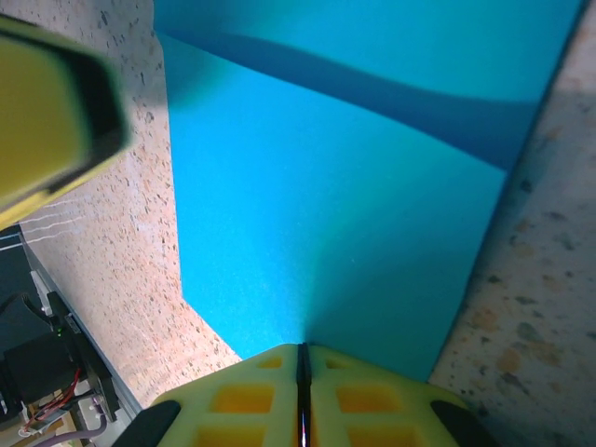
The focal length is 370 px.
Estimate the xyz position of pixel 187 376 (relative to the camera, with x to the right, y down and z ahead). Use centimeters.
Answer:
(-5.4, 7.2, 17.6)

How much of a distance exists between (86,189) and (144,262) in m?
0.074

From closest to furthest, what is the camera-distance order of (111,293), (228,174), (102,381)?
(228,174) < (111,293) < (102,381)

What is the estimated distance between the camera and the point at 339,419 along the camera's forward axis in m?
0.058

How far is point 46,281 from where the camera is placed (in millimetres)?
537

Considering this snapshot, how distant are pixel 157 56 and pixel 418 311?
98 millimetres

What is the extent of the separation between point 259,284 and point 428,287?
0.169 ft

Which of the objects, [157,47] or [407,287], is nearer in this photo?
[407,287]

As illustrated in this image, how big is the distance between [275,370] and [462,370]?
0.036 meters

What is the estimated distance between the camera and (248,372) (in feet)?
0.243

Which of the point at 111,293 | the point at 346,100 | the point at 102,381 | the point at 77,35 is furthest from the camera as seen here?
the point at 102,381

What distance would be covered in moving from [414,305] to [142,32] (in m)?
0.107

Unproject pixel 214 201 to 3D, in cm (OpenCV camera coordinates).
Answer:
(-2.5, -0.7, 10.6)

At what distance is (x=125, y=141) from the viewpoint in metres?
0.063

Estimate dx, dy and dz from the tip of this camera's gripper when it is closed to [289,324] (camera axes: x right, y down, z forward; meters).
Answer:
(-0.004, -0.009, 0.003)

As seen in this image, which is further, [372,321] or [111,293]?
[111,293]

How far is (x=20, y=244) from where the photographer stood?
611 millimetres

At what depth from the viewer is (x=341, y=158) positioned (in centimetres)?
6.8

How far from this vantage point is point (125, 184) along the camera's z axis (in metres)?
0.158

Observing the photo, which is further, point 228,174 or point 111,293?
point 111,293

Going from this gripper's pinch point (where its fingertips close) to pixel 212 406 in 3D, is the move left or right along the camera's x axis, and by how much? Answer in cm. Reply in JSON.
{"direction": "left", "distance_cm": 1.7}

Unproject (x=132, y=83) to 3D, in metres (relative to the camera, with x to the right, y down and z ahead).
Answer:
(-0.056, -0.049, 0.122)

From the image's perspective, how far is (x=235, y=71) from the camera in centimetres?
8.2

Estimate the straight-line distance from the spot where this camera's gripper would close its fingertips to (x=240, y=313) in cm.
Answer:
3.0

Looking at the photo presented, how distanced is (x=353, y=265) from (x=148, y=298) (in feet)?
0.467

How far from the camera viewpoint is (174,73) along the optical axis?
100 mm

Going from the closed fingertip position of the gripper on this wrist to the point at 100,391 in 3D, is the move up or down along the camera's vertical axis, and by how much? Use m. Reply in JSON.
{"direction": "down", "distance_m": 0.132}
